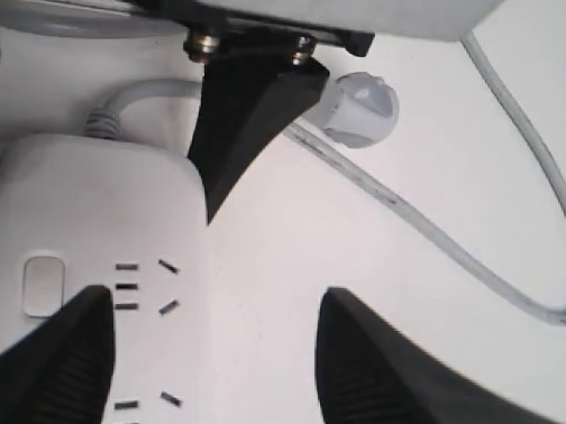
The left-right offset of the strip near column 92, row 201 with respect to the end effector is 39mm to the left.
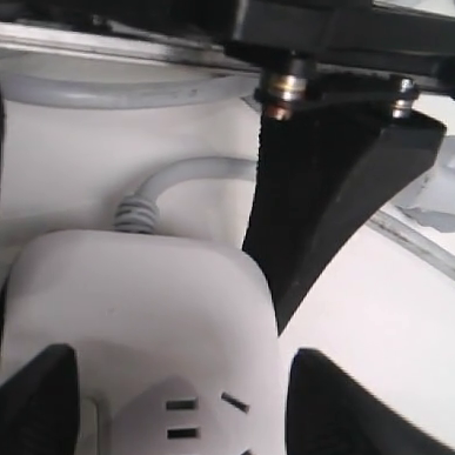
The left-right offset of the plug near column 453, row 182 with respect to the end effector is 95mm to the right.
